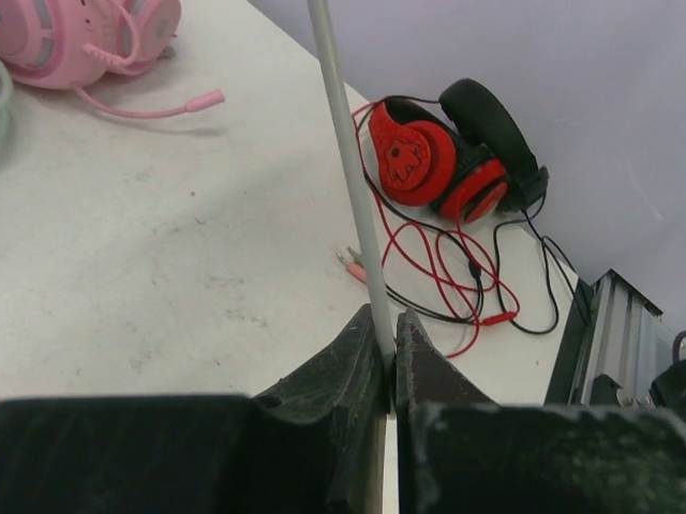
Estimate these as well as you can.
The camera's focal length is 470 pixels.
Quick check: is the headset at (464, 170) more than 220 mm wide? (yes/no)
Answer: No
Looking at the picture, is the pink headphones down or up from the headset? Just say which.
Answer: up
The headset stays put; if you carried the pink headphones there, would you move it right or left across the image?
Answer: right
